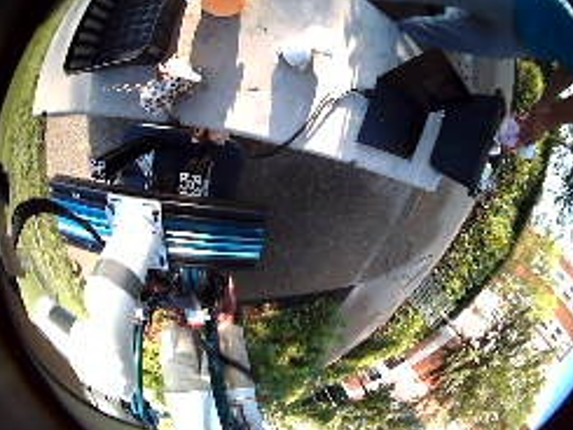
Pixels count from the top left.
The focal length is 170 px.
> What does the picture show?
A fisheye view of a sunlit outdoor scene with a white robot arm, a pale table holding a black basket and other items, and greenery and buildings around it.
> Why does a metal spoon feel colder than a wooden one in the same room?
Metal conducts heat away from your hand faster than wood does.
> checking depth order, the spot at (440, 260) or the spot at (340, 36) nearer the camera? Use a full sentence.
Looking at the spot at (440, 260) and the spot at (340, 36), what sits nearer the lens is the spot at (340, 36).
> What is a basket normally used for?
Holding or carrying things
> checking depth order, the spot at (270, 262) or the point at (192, 227) nearer the camera? Use a full sentence.
Comparing how far the spot at (270, 262) and the point at (192, 227) are from the camera, the nearer is the point at (192, 227).
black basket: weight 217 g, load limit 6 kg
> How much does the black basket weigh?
217 g
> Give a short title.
Robot arm working outdoors
